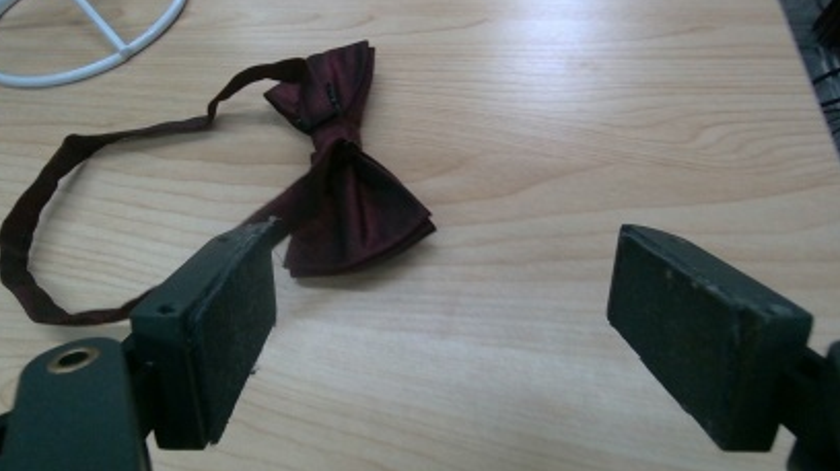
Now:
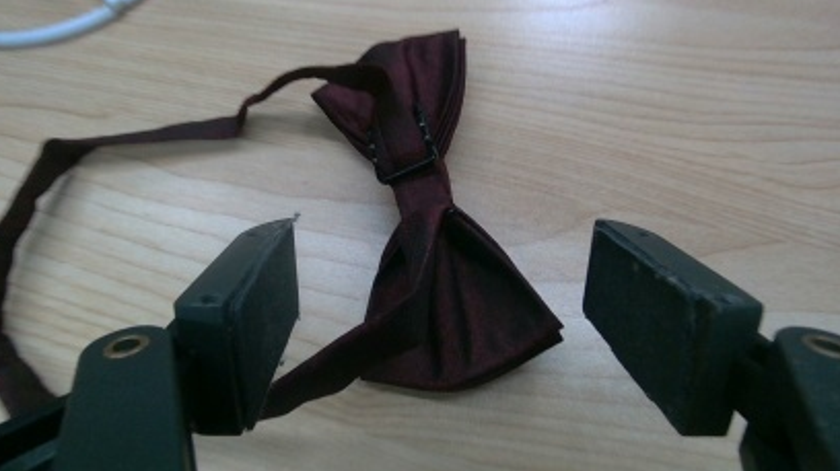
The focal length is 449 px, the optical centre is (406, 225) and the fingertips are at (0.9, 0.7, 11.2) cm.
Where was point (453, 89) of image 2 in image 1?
[362, 77]
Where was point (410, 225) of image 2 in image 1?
[321, 155]
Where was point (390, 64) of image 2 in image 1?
[318, 68]
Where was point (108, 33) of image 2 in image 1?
[118, 72]
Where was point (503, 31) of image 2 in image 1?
[409, 46]
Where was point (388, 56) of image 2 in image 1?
[317, 62]
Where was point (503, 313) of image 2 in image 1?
[391, 212]
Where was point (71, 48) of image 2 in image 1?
[90, 83]
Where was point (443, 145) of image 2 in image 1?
[353, 111]
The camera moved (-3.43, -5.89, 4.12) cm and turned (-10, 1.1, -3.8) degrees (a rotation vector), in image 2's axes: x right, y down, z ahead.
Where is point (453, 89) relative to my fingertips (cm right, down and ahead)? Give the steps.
Same point in image 1: (362, 77)
Lens distortion: small
Corrected for the turn = (362, 77) rotated by (10, -1.1, 3.8) degrees = (363, -20)
Disparity in y = -20 − 89 = -109 px
Pixels from centre = -20 − 225 = -245 px
Depth = (focal length × move down − pixels from centre × move ahead) / disparity = (449 × (-5.89) − (-245) × 4.12) / (-109) = (-2644.61 − (-1009.4)) / (-109) = -1635.21 / (-109) = 15.0 cm
Right of the camera = (x − centre x) × depth / focal length = (453 − 406) × 15.0 / 449 = 1.6 cm
Down from the camera = (y − centre y) × depth / focal length = (89 − 225) × 15.0 / 449 = -4.5 cm
Offset = (right, down, depth) − fingertips = (1.6, -4.5, 15.0) − (0.9, 0.7, 11.2) = (0.7, -5.2, 3.8) cm
If I closed now, would that point be between the fingertips? no
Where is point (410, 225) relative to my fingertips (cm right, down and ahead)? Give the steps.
Same point in image 1: (321, 155)
Lens distortion: small
Corrected for the turn = (321, 155) rotated by (10, -1.1, 3.8) degrees = (316, 65)
Disparity in y = 65 − 225 = -160 px
Pixels from centre = 65 − 225 = -160 px
Depth = (focal length × move down − pixels from centre × move ahead) / disparity = (449 × (-5.89) − (-160) × 4.12) / (-160) = (-2644.61 − (-659.2)) / (-160) = -1985.41 / (-160) = 12.4 cm
Right of the camera = (x − centre x) × depth / focal length = (410 − 406) × 12.4 / 449 = 0.1 cm
Down from the camera = (y − centre y) × depth / focal length = (225 − 225) × 12.4 / 449 = 0.0 cm
Offset = (right, down, depth) − fingertips = (0.1, 0.0, 12.4) − (0.9, 0.7, 11.2) = (-0.8, -0.7, 1.2) cm
If I closed now, would that point be between the fingertips? maybe
